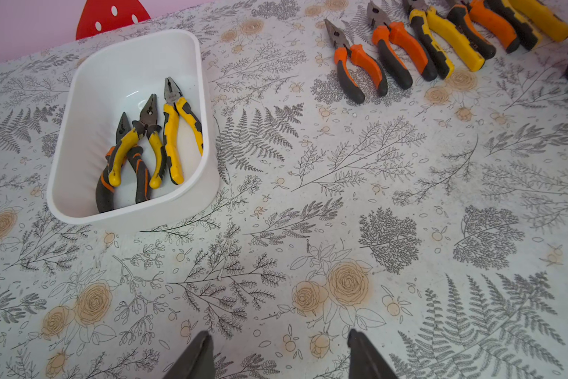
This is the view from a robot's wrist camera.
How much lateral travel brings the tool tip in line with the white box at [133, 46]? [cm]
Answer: Best guess: 19.5 centimetres to the left.
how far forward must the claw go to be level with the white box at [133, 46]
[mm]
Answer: Around 301 millimetres forward.
